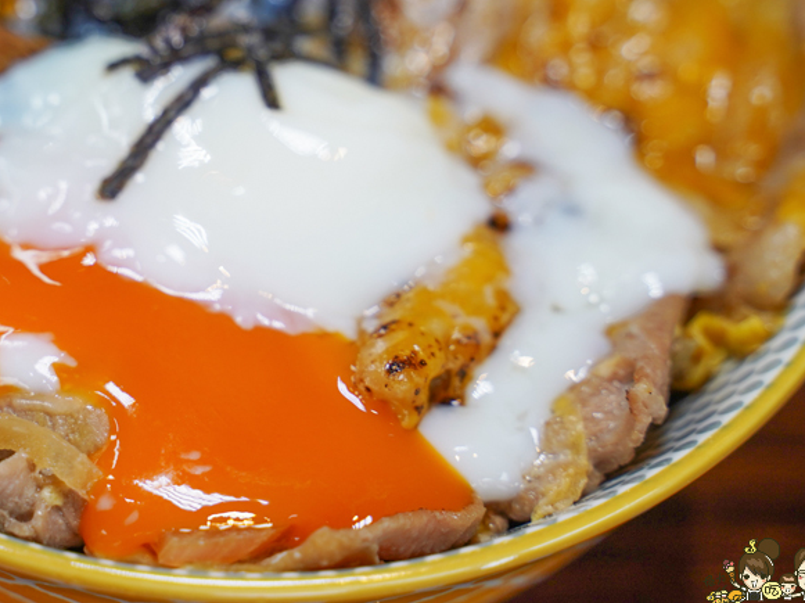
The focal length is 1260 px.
Q1. Which is farther away in this picture, the grilled pork slice seen at (324, 544) or the black seaweed strip seen at (158, 130)?
A1. the black seaweed strip

Q2. What distance separates the black seaweed strip seen at (158, 130) from the soft-boiled egg seen at (248, 282) (m)?
A2. 0.022 meters

Q3. Distance, the grilled pork slice seen at (324, 544) to the orange sauce drizzle seen at (142, 370) (m)?
A3. 0.028 meters

Q4. Tell me the distance between pixel (322, 401) and pixel (179, 232). [m]
A4. 0.027 meters

Q5. In the actual world, pixel (585, 411) is how far from pixel (202, 54) (m)?
A5. 0.065 meters

Q6. Pixel (322, 401): more than 0.061 meters from the lens or not?
A6. yes

